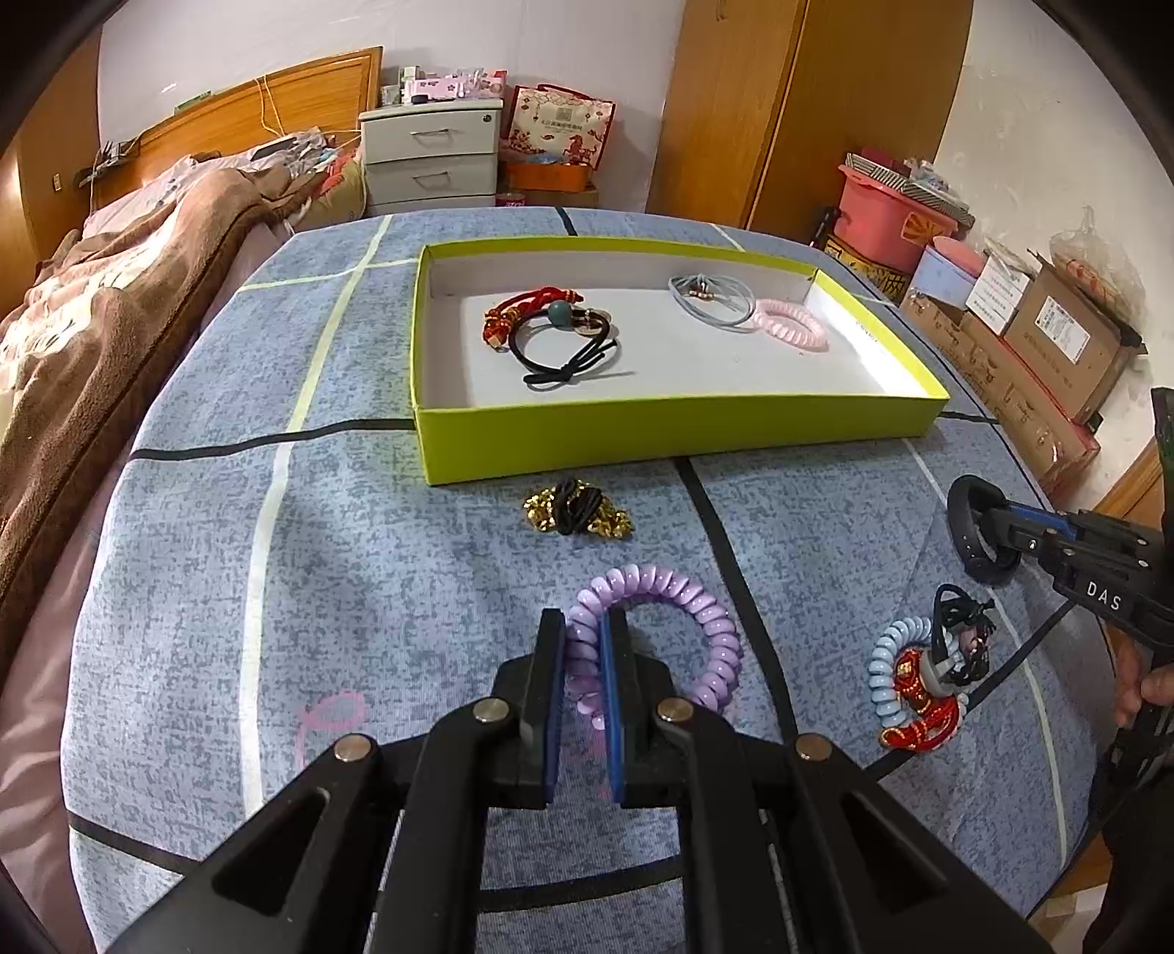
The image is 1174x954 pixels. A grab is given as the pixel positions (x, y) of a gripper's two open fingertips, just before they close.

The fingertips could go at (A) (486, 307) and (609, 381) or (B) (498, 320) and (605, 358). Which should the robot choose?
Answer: A

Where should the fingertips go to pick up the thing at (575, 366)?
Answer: [[468, 357], [597, 301]]

